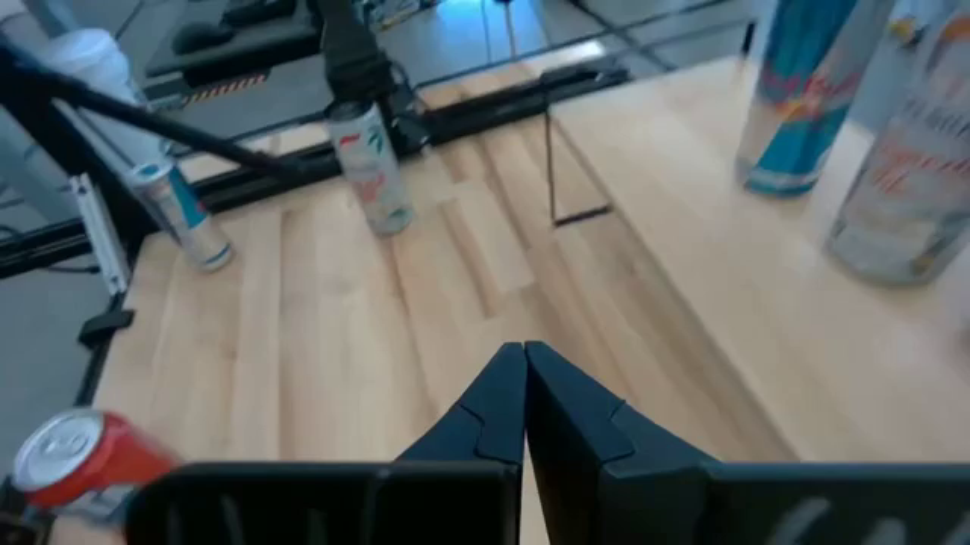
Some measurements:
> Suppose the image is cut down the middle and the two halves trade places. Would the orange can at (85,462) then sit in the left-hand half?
No
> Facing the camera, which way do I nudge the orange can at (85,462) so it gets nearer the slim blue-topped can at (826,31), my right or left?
Left
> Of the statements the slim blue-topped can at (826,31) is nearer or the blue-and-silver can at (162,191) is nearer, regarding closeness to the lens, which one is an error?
The blue-and-silver can is nearer
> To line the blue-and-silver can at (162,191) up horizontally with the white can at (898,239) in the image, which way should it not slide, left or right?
Left
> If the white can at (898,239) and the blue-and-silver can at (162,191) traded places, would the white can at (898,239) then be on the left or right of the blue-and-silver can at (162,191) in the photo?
Left
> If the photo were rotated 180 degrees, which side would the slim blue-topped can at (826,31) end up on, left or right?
Left
